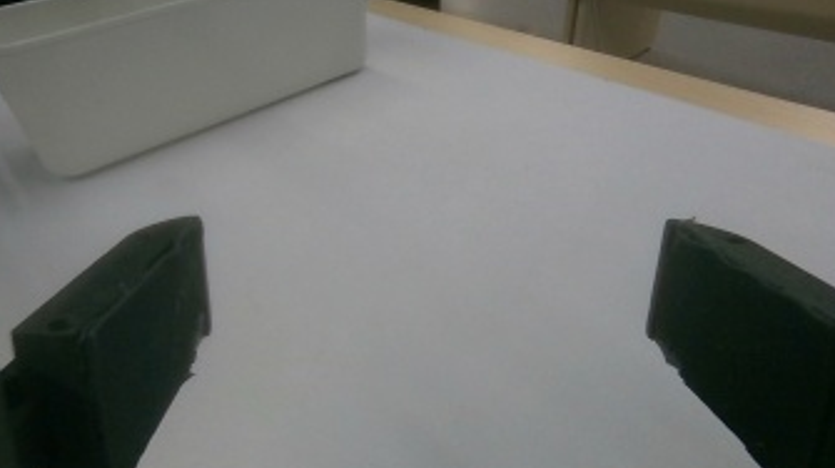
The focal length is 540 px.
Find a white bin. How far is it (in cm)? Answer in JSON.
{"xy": [128, 63], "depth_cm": 34.1}
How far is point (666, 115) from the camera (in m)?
0.378
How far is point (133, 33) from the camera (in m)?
0.335
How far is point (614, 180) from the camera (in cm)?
32.1
